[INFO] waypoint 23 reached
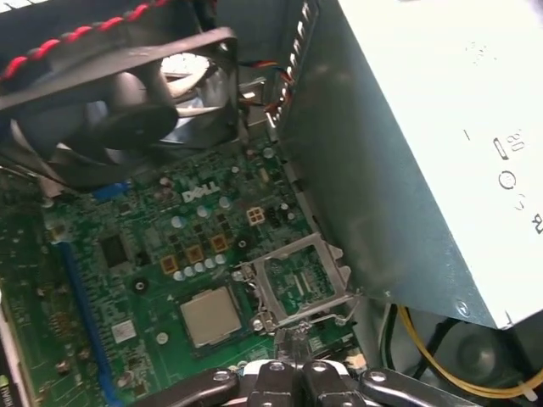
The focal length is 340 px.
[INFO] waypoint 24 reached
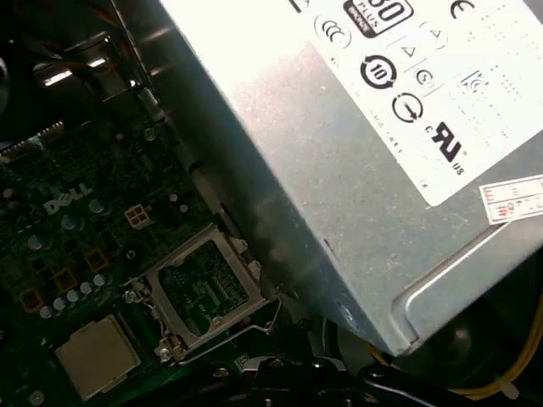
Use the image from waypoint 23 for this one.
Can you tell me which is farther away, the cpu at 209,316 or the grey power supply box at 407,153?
The cpu
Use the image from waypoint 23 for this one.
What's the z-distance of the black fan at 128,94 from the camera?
13.0cm
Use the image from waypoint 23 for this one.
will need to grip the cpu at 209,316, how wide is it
3.5cm
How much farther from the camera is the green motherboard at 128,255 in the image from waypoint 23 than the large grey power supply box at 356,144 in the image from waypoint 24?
17.3cm
